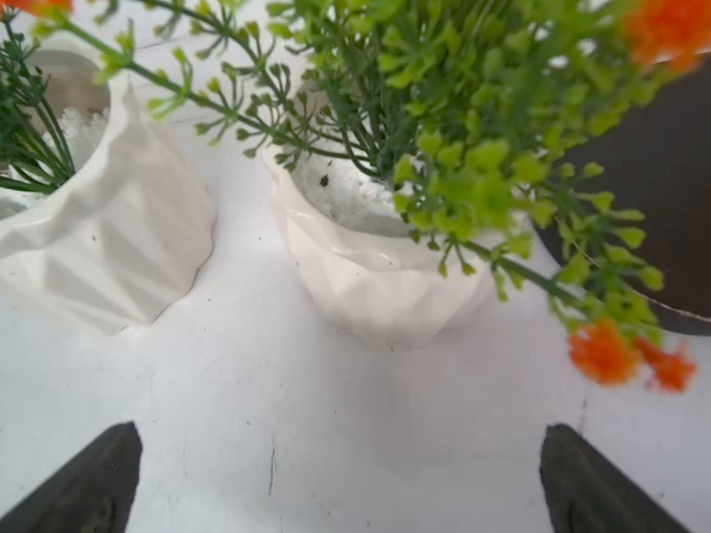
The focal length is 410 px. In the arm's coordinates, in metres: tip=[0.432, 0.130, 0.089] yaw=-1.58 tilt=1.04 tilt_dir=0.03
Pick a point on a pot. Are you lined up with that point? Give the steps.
Pot: at (97, 257)
Going straight down, the gripper lands at: (350, 464)
Gap right in the picture: about -0.085 m
Gap up in the picture: about 0.054 m
Picture right, in the arm's axes = (cos(yaw), sin(yaw)) = (cos(-1.58), sin(-1.58)) = (-0.009, -1.000)
Picture up, in the arm's axes = (-sin(yaw), cos(yaw)) = (1.000, -0.009)
Move = gap right * picture right + gap up * picture up = -0.085 * (-0.009, -1.000) + 0.054 * (1.000, -0.009) = (0.055, 0.085) m
New position = tip + move = (0.432, 0.130) + (0.055, 0.085) = (0.487, 0.215) m
Length of the move = sqrt(0.055^2 + 0.085^2) = 0.101 m
Lined up (within 0.02 m)? 0.101 >= 0.02, so no
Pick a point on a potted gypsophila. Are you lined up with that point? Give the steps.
Potted gypsophila: at (32, 184)
Going straight down, the gripper lands at: (350, 464)
Gap right in the picture: about -0.108 m
Gap up in the picture: about 0.074 m
Picture right, in the arm's axes = (cos(yaw), sin(yaw)) = (cos(-1.58), sin(-1.58)) = (-0.009, -1.000)
Picture up, in the arm's axes = (-sin(yaw), cos(yaw)) = (1.000, -0.009)
Move = gap right * picture right + gap up * picture up = -0.108 * (-0.009, -1.000) + 0.074 * (1.000, -0.009) = (0.075, 0.107) m
New position = tip + move = (0.432, 0.130) + (0.075, 0.107) = (0.507, 0.237) m
Length of the move = sqrt(0.075^2 + 0.107^2) = 0.131 m
Lined up (within 0.02 m)? 0.131 >= 0.02, so no
